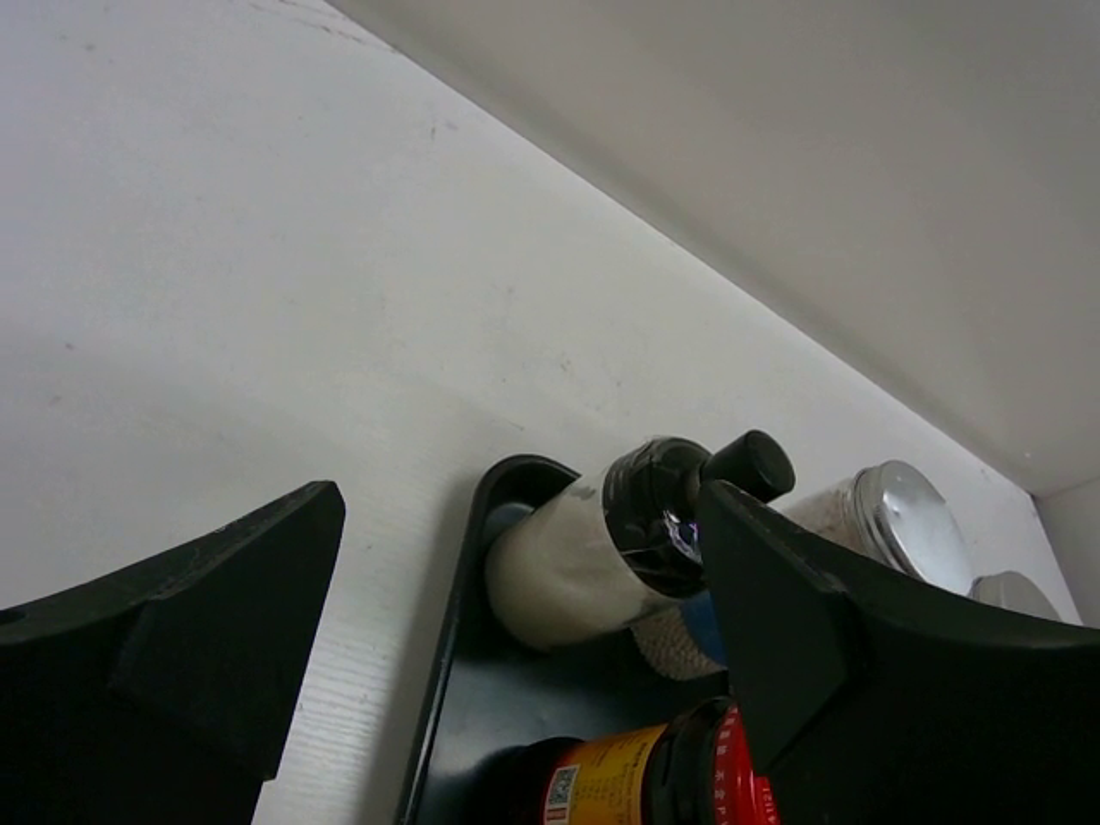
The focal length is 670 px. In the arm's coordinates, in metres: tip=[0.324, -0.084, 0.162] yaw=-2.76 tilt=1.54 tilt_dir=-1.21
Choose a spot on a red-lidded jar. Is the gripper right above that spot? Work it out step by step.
Red-lidded jar: pixel (681, 772)
Going straight down, the gripper lands at: (293, 670)
Gap right in the image: about 0.080 m
Gap up in the image: about -0.043 m
Image right, in the arm's axes = (cos(yaw), sin(yaw)) = (cos(-2.76), sin(-2.76)) = (-0.928, -0.372)
Image up, in the arm's axes = (-sin(yaw), cos(yaw)) = (0.372, -0.928)
Move = gap right * image right + gap up * image up = 0.080 * (-0.928, -0.372) + (-0.043) * (0.372, -0.928) = (-0.090, 0.010) m
Goal = tip + move = (0.324, -0.084) + (-0.090, 0.010) = (0.234, -0.074) m
Length of the move = sqrt((-0.090)^2 + 0.010^2) = 0.091 m
Lined up (within 0.02 m)? 0.091 >= 0.02, so no
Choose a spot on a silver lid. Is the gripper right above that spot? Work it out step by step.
Silver lid: pixel (903, 514)
Going straight down, the gripper lands at: (293, 670)
Gap right in the image: about 0.171 m
Gap up in the image: about 0.048 m
Image right, in the arm's axes = (cos(yaw), sin(yaw)) = (cos(-2.76), sin(-2.76)) = (-0.928, -0.372)
Image up, in the arm's axes = (-sin(yaw), cos(yaw)) = (0.372, -0.928)
Move = gap right * image right + gap up * image up = 0.171 * (-0.928, -0.372) + 0.048 * (0.372, -0.928) = (-0.141, -0.108) m
Goal = tip + move = (0.324, -0.084) + (-0.141, -0.108) = (0.183, -0.192) m
Length of the move = sqrt((-0.141)^2 + (-0.108)^2) = 0.178 m
Lined up (within 0.02 m)? 0.178 >= 0.02, so no
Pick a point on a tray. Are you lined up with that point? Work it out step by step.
Tray: pixel (499, 695)
Going straight down, the gripper lands at: (293, 670)
Gap right in the image: about 0.088 m
Gap up in the image: about 0.005 m, ignoring height (the point only appears below the landing spot because of the viewpoint)
Image right, in the arm's axes = (cos(yaw), sin(yaw)) = (cos(-2.76), sin(-2.76)) = (-0.928, -0.372)
Image up, in the arm's axes = (-sin(yaw), cos(yaw)) = (0.372, -0.928)
Move = gap right * image right + gap up * image up = 0.088 * (-0.928, -0.372) + 0.005 * (0.372, -0.928) = (-0.080, -0.037) m
Goal = tip + move = (0.324, -0.084) + (-0.080, -0.037) = (0.244, -0.121) m
Length of the move = sqrt((-0.080)^2 + (-0.037)^2) = 0.088 m
Lined up (within 0.02 m)? 0.088 >= 0.02, so no
